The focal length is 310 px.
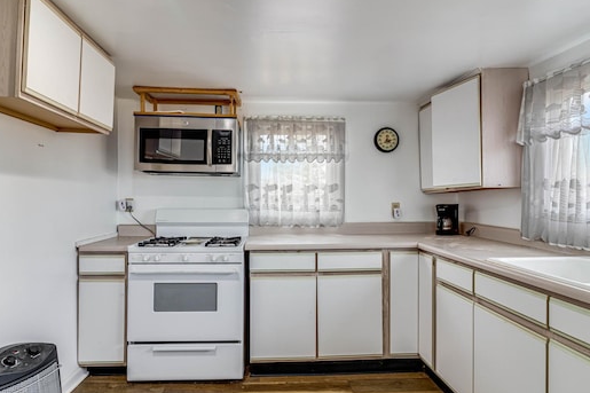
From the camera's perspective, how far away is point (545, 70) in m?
2.02

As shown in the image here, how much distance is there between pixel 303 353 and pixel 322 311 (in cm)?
32

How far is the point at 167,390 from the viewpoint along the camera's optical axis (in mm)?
1891

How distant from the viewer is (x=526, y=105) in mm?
2043

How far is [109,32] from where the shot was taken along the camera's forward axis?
1640 mm

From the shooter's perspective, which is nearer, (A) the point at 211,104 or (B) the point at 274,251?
(B) the point at 274,251

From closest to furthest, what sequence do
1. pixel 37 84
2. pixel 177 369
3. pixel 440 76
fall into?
1. pixel 37 84
2. pixel 177 369
3. pixel 440 76

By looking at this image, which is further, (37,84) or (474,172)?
(474,172)

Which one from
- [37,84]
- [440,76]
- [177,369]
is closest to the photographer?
[37,84]

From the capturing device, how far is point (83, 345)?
195 centimetres

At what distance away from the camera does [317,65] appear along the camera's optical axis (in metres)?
2.07

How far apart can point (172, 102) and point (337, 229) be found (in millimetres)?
1780

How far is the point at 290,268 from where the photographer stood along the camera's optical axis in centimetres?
213

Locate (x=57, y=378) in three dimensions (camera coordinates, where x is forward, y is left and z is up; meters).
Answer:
(1.32, 1.10, -0.84)

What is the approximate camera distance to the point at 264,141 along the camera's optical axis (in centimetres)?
265

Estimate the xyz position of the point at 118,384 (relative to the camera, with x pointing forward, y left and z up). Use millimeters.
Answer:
(1929, 1178, -1255)

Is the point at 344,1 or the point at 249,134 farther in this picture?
the point at 249,134

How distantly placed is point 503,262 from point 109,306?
92.3 inches

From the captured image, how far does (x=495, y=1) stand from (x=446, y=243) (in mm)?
1429

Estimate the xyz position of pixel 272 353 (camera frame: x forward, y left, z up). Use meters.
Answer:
(2.09, 0.16, -1.10)

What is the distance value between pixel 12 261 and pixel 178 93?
156 centimetres

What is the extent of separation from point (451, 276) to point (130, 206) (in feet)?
8.14

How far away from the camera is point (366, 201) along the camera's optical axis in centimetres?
282
